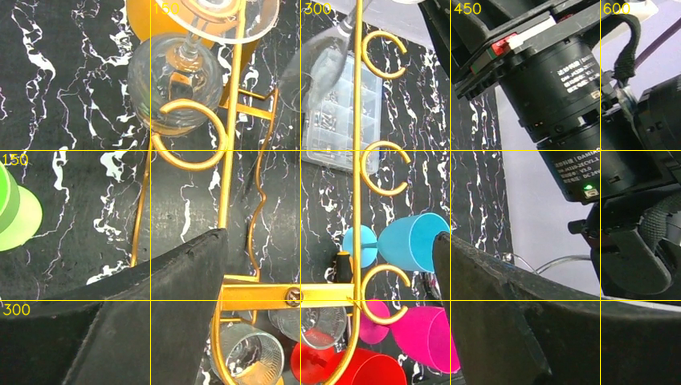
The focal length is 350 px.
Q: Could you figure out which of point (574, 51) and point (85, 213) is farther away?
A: Point (85, 213)
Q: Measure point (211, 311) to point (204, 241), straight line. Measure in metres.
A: 0.028 m
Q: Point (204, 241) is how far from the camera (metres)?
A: 0.125 m
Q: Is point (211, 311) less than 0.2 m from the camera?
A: Yes
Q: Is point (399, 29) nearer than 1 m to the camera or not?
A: Yes
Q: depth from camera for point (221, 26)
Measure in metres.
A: 0.177 m
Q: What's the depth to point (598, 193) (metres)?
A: 0.226 m
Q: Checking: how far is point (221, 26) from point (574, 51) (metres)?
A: 0.212 m
